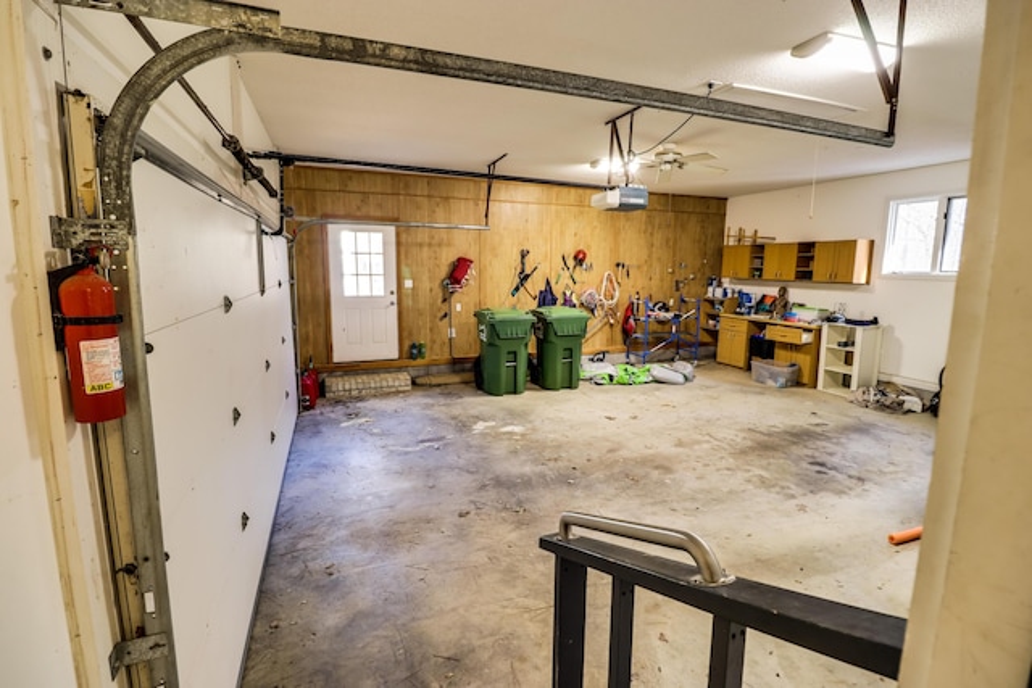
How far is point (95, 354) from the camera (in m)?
0.966
